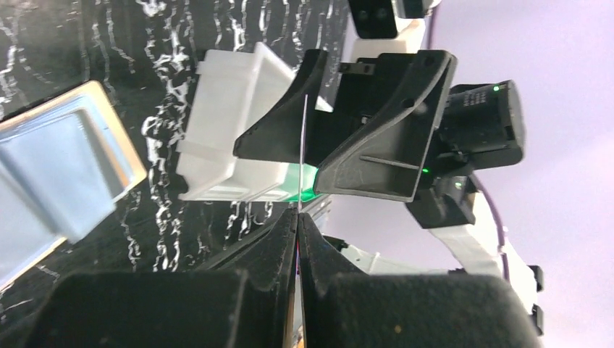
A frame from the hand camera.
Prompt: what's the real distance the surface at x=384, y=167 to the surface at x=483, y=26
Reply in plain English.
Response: My estimate is 62.4 centimetres.

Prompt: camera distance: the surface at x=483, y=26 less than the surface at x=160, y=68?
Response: nope

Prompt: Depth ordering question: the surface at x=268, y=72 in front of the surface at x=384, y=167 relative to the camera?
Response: nope

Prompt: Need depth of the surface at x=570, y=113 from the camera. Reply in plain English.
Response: It's about 61.3 centimetres away.

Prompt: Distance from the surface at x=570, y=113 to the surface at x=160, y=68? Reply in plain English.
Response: My estimate is 74.1 centimetres.

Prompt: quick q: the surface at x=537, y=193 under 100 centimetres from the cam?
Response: yep

